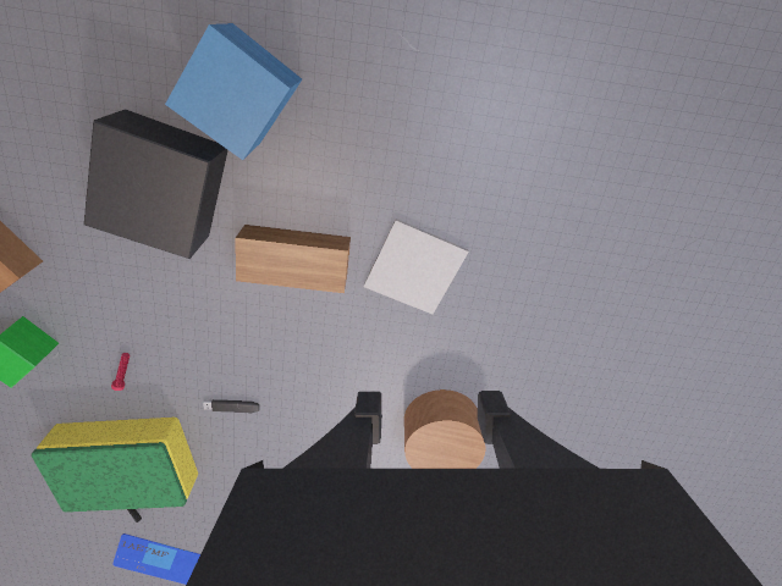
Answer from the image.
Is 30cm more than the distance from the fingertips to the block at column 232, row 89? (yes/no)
yes
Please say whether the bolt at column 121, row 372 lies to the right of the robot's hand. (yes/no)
no
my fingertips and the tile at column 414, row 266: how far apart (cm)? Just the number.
18.7
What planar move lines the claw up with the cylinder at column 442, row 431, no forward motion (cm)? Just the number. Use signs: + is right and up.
+2.3, -12.2
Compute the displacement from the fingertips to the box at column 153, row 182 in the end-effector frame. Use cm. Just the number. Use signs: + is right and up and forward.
-14.8, +6.2, +13.8
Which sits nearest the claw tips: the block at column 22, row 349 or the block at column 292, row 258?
block at column 292, row 258
